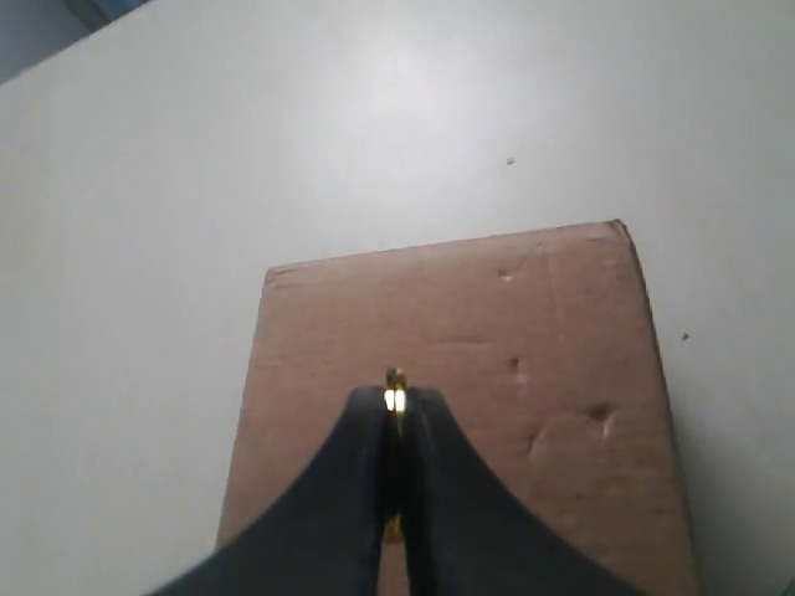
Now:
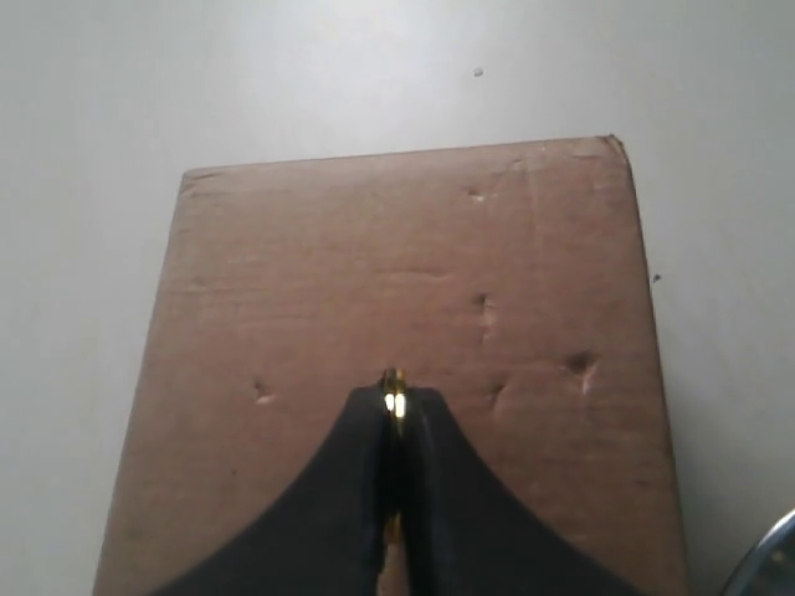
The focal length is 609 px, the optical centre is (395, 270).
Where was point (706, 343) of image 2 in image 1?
[736, 397]
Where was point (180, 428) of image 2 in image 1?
[272, 479]
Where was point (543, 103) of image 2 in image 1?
[570, 186]
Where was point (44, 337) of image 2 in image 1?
[141, 414]
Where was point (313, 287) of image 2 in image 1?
[375, 357]
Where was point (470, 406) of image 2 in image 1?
[509, 452]
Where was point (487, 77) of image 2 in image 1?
[518, 166]
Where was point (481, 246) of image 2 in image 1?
[512, 317]
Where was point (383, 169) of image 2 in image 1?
[428, 257]
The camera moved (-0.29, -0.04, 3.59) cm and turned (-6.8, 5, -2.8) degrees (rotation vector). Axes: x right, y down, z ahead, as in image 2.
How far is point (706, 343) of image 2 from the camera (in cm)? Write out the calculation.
Same point in image 1: (736, 397)
Lens distortion: small
Corrected for the turn = (736, 397) rotated by (6.8, -5, 2.8) degrees = (659, 333)
Disparity in x = 659 - 706 = -47 px
Pixels from centre = 659 - 395 = 264 px
Depth = (focal length * move right - pixels from centre * move ahead) / disparity = (609 * (-0.29) - 264 * 3.59) / (-47) = (-176.61 - 947.76) / (-47) = -1124.37 / (-47) = 23.9 cm
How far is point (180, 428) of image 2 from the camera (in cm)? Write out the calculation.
Same point in image 1: (272, 479)
Lens distortion: small
Corrected for the turn = (272, 479) rotated by (6.8, -5, 2.8) degrees = (212, 397)
Disparity in x = 212 - 180 = 32 px
Pixels from centre = 212 - 395 = -183 px
Depth = (focal length * move right - pixels from centre * move ahead) / disparity = (609 * (-0.29) - (-183) * 3.59) / 32 = (-176.61 - (-656.97)) / 32 = 480.36 / 32 = 15.0 cm
